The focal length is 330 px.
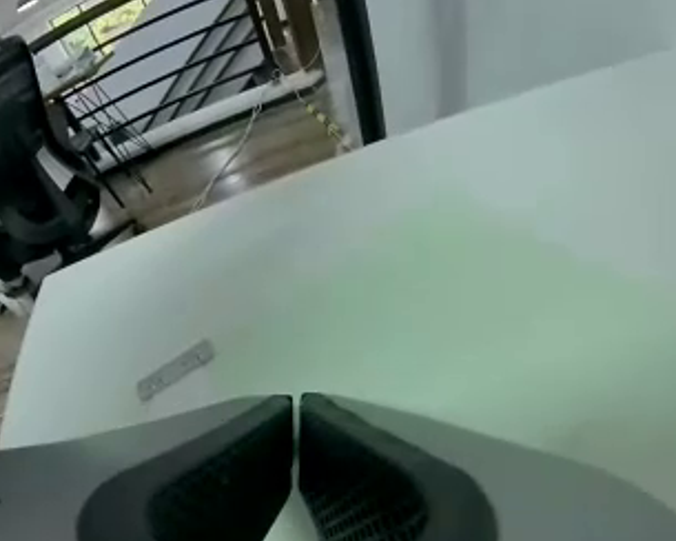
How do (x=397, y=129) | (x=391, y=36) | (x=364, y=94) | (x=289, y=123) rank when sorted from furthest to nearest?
(x=289, y=123), (x=397, y=129), (x=391, y=36), (x=364, y=94)

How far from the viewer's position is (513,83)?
472 millimetres

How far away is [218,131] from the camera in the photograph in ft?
6.17

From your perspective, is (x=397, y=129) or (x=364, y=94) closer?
(x=364, y=94)

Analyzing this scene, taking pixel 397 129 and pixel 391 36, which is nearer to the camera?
pixel 391 36

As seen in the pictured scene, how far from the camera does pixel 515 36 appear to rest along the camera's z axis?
0.42 m

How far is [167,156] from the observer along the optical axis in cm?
184.0

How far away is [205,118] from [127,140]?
0.57 metres

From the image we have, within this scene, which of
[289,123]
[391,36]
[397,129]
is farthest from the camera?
[289,123]

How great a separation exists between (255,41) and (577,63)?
2.13 meters

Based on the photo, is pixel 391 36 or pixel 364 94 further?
pixel 391 36

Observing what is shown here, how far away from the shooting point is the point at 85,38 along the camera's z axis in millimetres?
1372

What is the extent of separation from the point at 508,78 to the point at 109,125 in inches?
89.88

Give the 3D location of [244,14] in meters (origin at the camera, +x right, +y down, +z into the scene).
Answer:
(-0.544, -1.583, 1.682)

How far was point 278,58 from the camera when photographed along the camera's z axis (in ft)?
6.72

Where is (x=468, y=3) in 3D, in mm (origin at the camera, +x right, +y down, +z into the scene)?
(237, -443, 459)

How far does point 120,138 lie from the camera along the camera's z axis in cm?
184.7

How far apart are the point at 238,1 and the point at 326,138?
1.11 meters

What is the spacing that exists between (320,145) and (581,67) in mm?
1393

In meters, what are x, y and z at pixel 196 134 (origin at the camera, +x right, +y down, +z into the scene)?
(-0.883, -0.853, 1.884)

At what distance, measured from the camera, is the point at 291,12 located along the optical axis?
1.73 metres

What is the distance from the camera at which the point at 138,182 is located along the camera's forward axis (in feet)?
5.66

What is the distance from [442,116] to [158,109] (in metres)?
1.93
